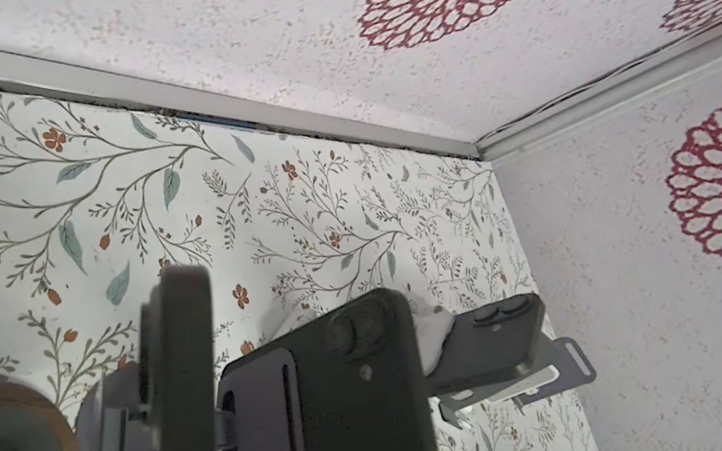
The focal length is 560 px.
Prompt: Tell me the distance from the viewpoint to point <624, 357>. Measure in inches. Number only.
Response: 36.6

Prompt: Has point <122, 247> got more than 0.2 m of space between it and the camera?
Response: yes

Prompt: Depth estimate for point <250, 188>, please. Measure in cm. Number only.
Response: 46.5

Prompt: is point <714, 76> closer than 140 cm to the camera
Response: yes

